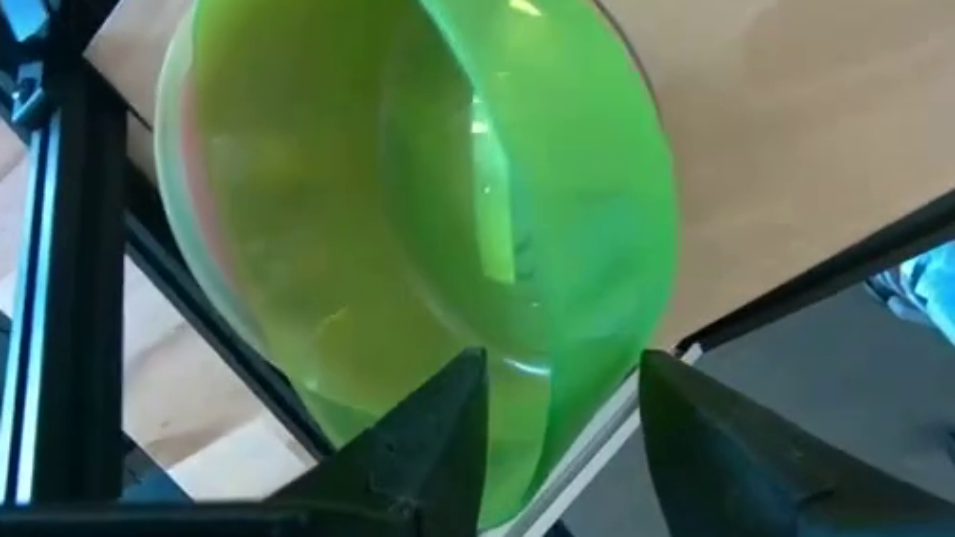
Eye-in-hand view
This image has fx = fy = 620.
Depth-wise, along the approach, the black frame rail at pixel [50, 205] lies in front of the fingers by 7.9cm.
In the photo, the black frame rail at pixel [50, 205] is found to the left of the gripper.
